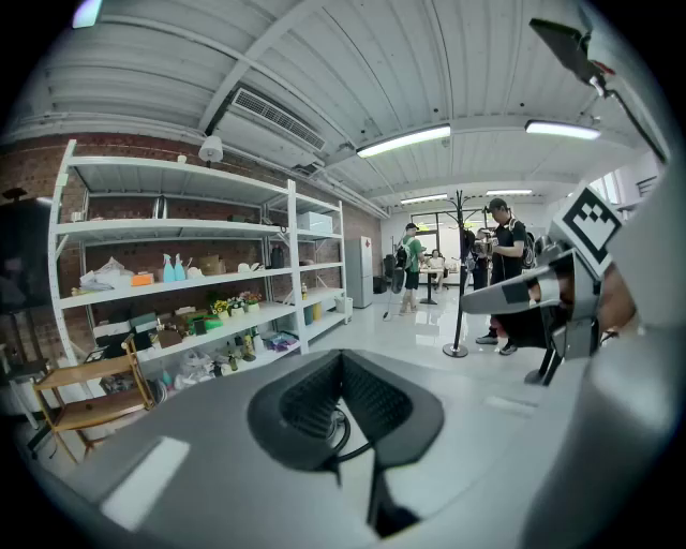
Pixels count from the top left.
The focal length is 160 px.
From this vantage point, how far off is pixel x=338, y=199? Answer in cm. Along the camera's viewing axis, pixel x=338, y=199 is 349.0 cm out.
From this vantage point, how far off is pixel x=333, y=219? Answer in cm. Along the camera's viewing axis, pixel x=333, y=219 is 338.9 cm out.
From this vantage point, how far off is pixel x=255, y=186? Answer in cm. Along the camera's viewing axis, pixel x=255, y=186 is 123.3 cm out.
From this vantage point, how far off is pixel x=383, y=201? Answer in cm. Along the camera's viewing axis, pixel x=383, y=201 is 479.9 cm out.
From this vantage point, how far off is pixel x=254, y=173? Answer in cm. Along the camera's viewing axis, pixel x=254, y=173 is 180.0 cm out.
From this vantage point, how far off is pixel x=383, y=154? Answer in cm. Along the camera's viewing axis, pixel x=383, y=154 is 239.3 cm out.
